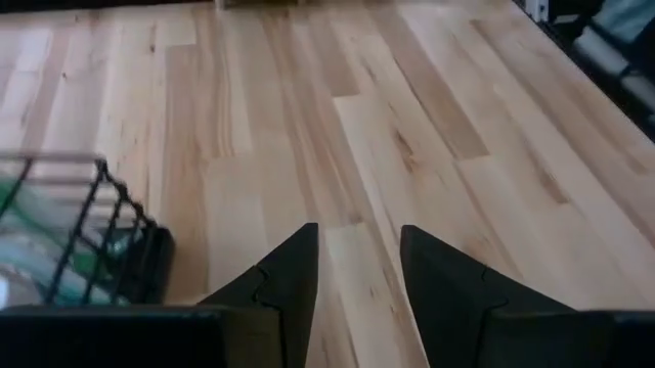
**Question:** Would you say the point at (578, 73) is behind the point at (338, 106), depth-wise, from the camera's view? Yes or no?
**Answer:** Yes.

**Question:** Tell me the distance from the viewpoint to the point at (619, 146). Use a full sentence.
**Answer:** The point at (619, 146) has a depth from the camera of 33.6 centimetres.

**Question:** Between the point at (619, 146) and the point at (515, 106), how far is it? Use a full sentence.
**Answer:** distance from the point at (515, 106) to the point at (619, 146) is roughly 10.9 centimetres

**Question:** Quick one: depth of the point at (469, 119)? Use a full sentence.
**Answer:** Seen from the camera, the point at (469, 119) lies at a depth of 34.1 centimetres.

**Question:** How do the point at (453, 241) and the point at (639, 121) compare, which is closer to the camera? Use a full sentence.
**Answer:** The point at (453, 241) and the point at (639, 121) differ in depth, and the closer of them is the point at (453, 241).

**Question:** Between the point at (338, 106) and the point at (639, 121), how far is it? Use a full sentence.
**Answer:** The vector from the point at (639, 121) to the point at (338, 106) has a length of 33.2 centimetres.

